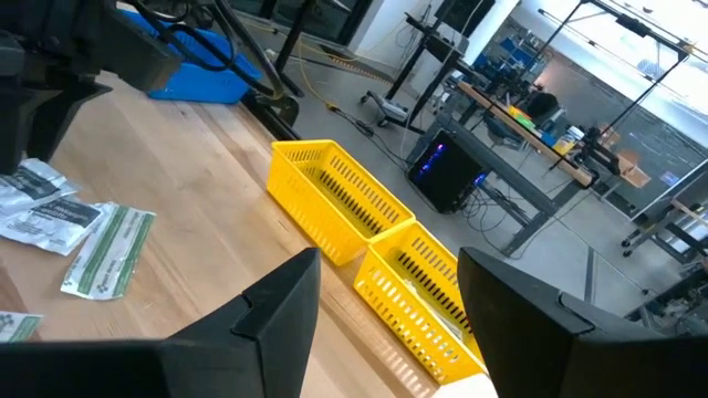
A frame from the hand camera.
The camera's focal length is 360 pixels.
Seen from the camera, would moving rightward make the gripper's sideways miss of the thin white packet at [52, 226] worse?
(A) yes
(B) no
A
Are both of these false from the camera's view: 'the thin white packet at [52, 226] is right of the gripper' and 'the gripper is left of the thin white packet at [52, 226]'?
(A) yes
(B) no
A
